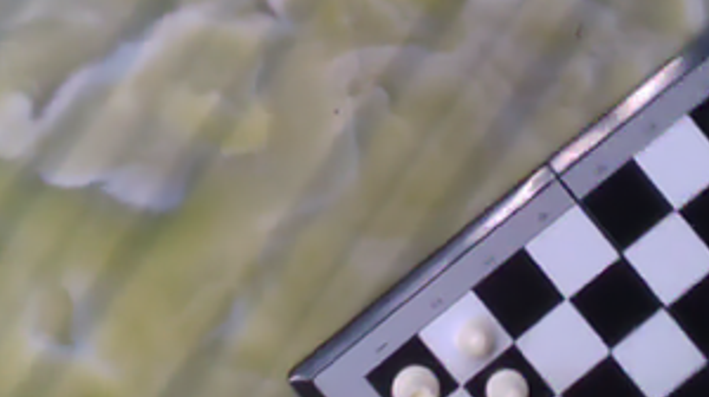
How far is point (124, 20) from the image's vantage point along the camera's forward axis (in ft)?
1.193

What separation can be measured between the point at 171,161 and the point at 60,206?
40 mm

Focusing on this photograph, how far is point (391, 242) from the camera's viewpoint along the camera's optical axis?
361 mm

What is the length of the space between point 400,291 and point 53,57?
0.140 metres

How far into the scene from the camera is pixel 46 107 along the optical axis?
0.364 meters

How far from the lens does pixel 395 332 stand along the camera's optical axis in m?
0.344

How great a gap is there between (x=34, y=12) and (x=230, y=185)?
0.086m

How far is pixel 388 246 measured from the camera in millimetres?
361

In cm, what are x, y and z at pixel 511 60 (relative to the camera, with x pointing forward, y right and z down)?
(36.1, 5.3, -4.7)

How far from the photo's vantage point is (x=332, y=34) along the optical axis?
36.2 cm

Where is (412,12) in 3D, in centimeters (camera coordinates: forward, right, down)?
(36.2, 2.0, -6.3)

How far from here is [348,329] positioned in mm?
348

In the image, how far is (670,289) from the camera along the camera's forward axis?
343 millimetres

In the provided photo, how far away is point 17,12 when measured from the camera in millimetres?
364

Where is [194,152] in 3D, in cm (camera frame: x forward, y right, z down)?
(36.3, -5.3, -1.5)

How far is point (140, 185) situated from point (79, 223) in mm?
24

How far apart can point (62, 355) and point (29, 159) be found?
2.61 inches

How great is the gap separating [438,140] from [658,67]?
7.9cm
